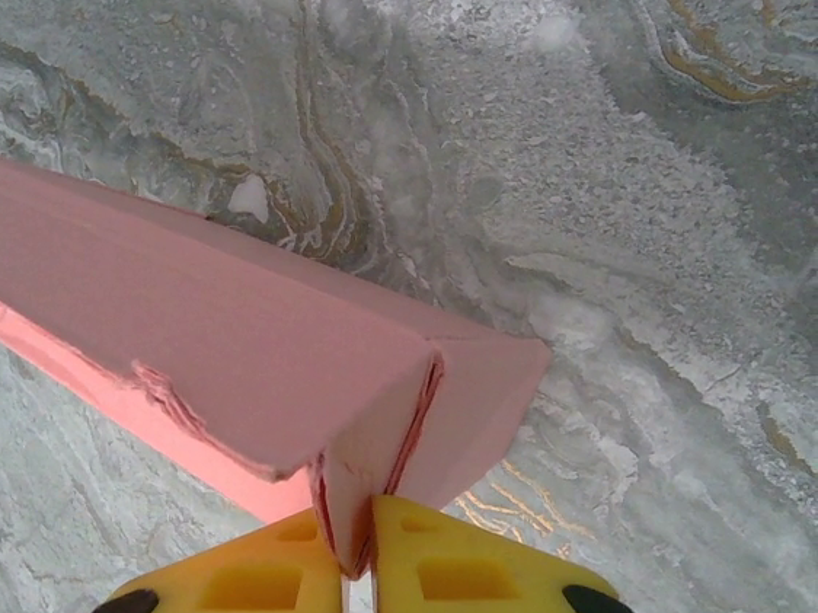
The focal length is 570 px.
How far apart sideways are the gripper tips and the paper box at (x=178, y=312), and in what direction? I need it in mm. 29 millimetres left to line up with the paper box at (x=178, y=312).
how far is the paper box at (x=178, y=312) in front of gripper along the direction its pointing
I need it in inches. Something like 0.5 inches.
